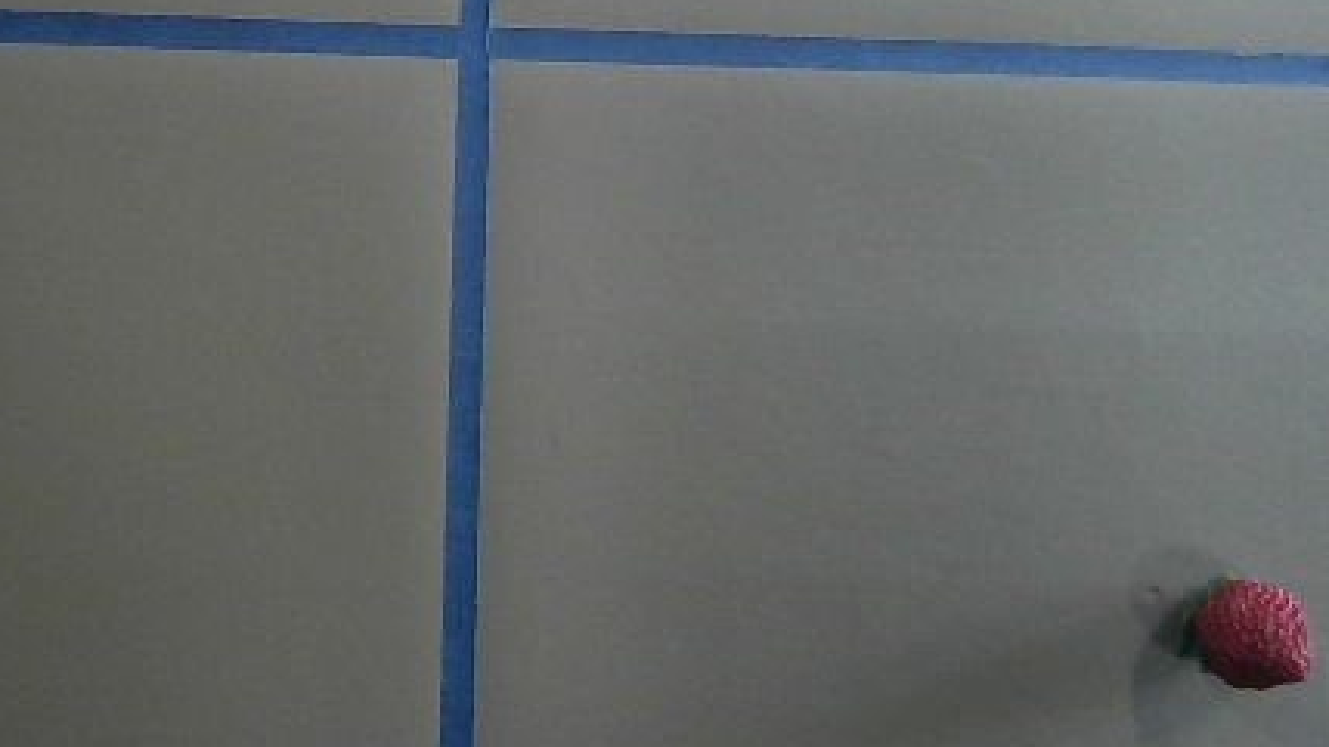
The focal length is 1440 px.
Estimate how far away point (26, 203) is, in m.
0.425
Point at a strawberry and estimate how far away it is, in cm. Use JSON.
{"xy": [1253, 640], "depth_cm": 40.1}
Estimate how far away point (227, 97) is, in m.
0.429
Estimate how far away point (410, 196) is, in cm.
42.9
